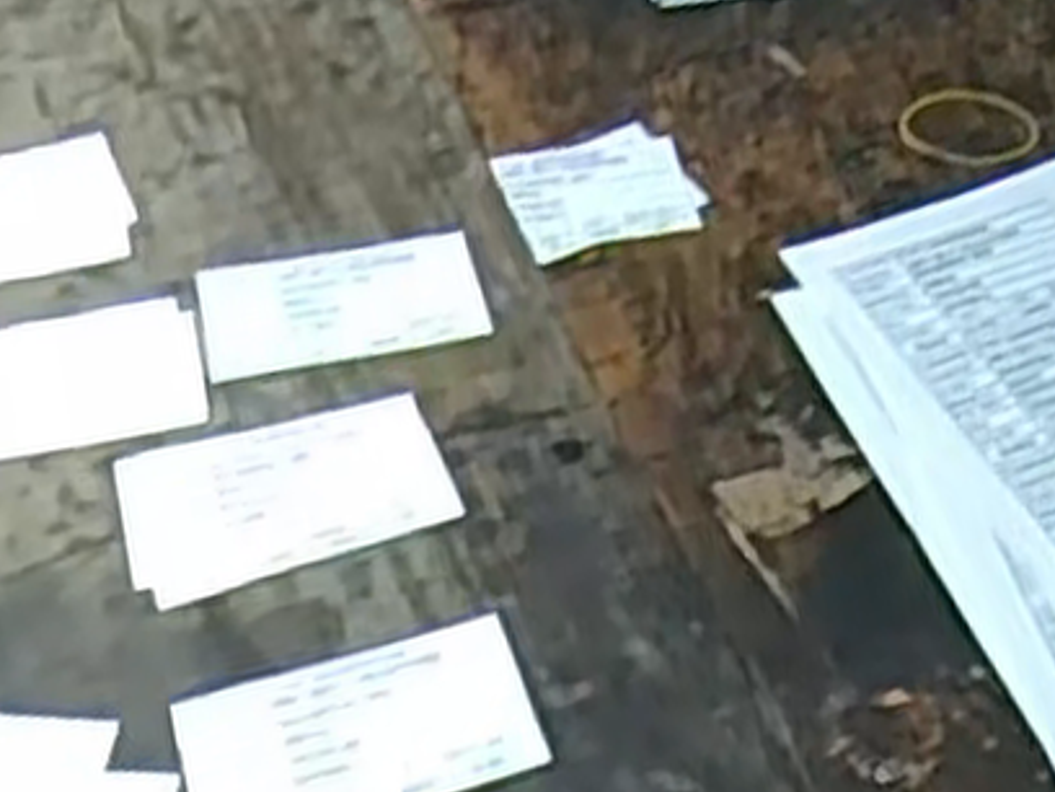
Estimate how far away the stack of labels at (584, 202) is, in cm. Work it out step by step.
Edge pixels: (511, 216), (687, 172)
Real size ≈ 6.5 cm
Apparent size = sqrt((687 - 511)^2 + (216 - 172)^2) = 181 px
Focal length ≈ 1910 px
Distance from the camera = focal length * real size / apparent size = 1910 * 6.5 / 181 = 68.6 cm
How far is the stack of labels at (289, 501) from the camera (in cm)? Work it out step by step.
Edge pixels: (125, 543), (438, 445)
Real size ≈ 9.7 cm
Apparent size = sqrt((438 - 125)^2 + (543 - 445)^2) = 328 px
Distance from the camera = focal length * real size / apparent size = 1910 * 9.7 / 328 = 56.5 cm
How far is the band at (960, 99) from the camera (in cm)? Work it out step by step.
Edge pixels: (897, 118), (1041, 139)
Real size ≈ 5.6 cm
Apparent size = sqrt((1041 - 897)^2 + (139 - 118)^2) = 146 px
Distance from the camera = focal length * real size / apparent size = 1910 * 5.6 / 146 = 73.3 cm
